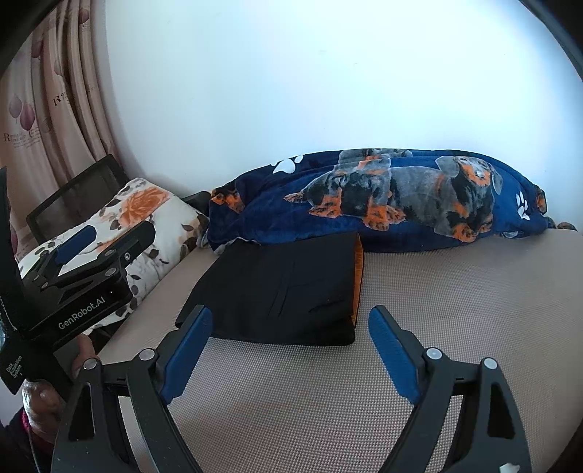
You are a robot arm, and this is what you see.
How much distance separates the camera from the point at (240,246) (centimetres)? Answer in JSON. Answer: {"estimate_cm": 47.7}
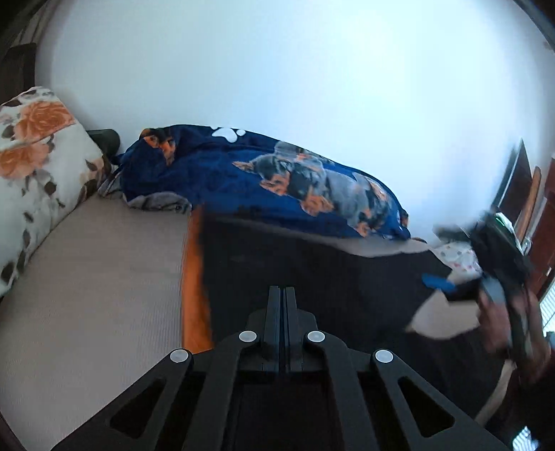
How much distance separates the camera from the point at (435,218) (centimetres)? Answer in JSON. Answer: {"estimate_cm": 85.5}
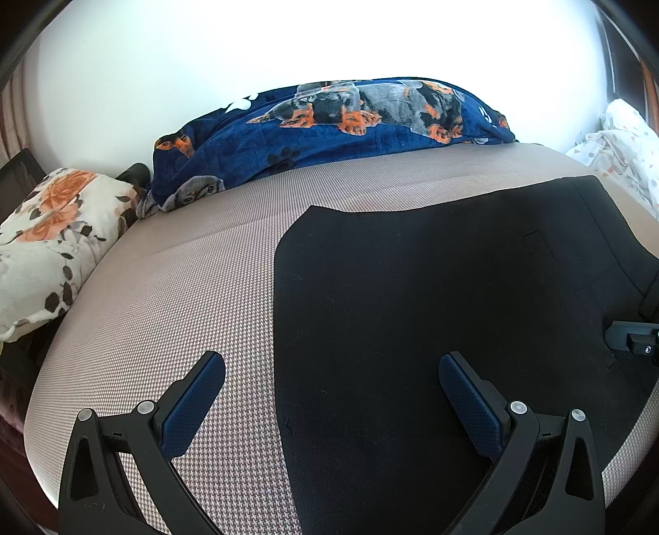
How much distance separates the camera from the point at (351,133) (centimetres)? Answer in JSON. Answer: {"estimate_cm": 39.3}
